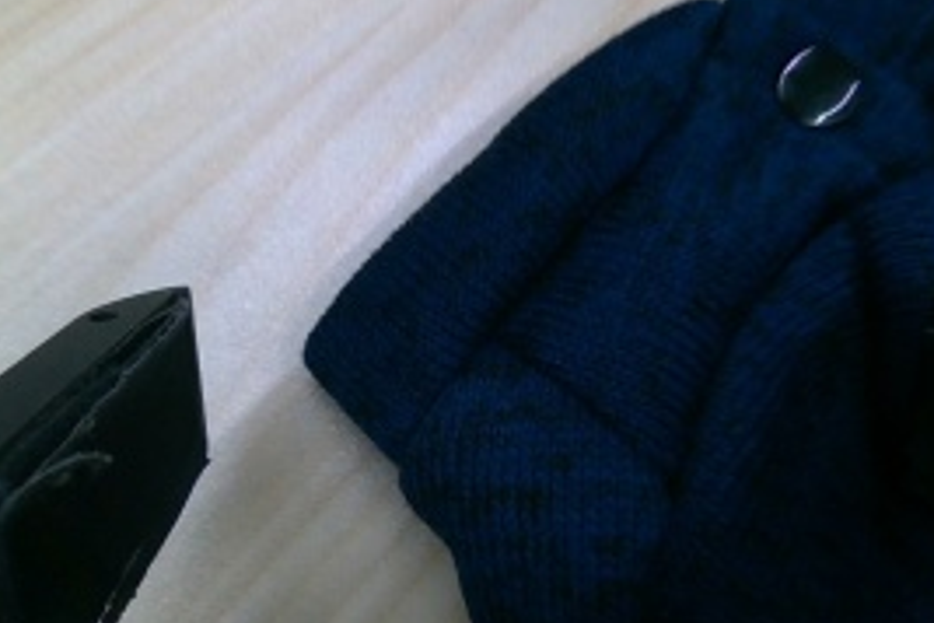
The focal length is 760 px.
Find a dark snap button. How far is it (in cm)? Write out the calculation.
Position in the image: (816, 82)
Edges: (791, 58), (845, 113)
Apparent size = sqrt((845 - 791)**2 + (113 - 58)**2) = 77 px
Real size ~ 1.1 cm
Depth = focal length * real size / apparent size = 760 * 1.1 / 77 = 10.9 cm
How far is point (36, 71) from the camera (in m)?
0.13
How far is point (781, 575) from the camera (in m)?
0.09
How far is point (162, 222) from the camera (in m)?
0.12
